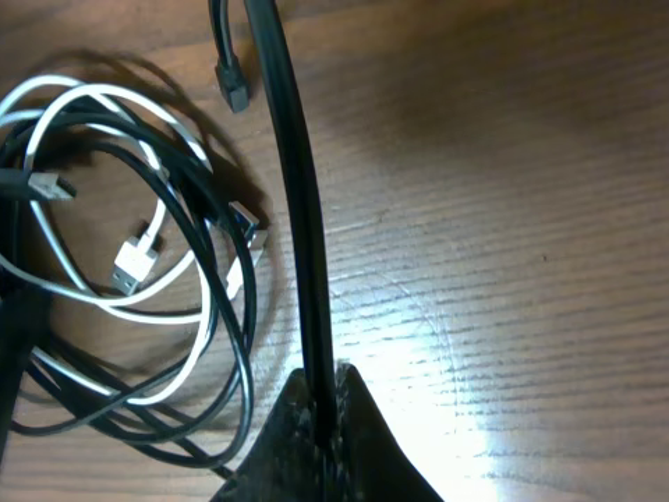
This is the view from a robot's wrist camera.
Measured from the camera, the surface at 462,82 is 15 centimeters away.
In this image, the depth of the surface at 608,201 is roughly 16 centimeters.
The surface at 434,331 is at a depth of 18 centimeters.
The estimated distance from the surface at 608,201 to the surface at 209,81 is 15 centimeters.
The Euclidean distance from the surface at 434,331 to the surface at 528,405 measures 5 centimeters.
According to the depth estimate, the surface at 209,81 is 17 centimeters from the camera.
